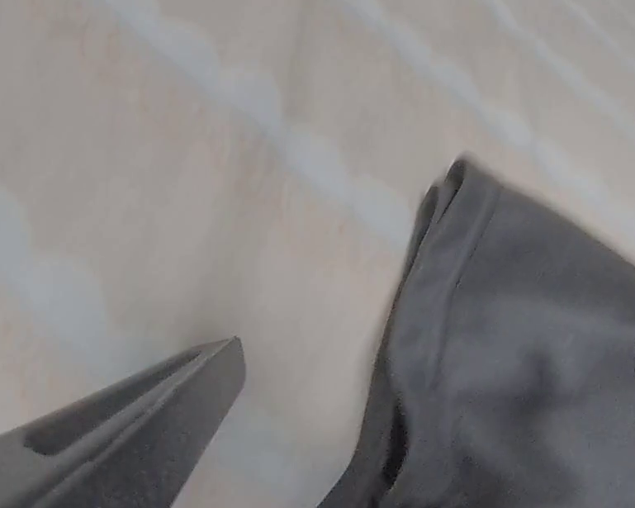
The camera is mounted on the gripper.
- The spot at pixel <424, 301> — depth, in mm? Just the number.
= 132
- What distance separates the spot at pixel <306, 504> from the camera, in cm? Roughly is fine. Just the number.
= 11
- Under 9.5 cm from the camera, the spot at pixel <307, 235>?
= Nope
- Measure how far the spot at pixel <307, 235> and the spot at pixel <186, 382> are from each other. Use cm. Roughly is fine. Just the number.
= 6
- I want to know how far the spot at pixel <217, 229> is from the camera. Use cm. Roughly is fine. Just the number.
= 12
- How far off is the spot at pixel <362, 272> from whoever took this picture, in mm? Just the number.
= 132
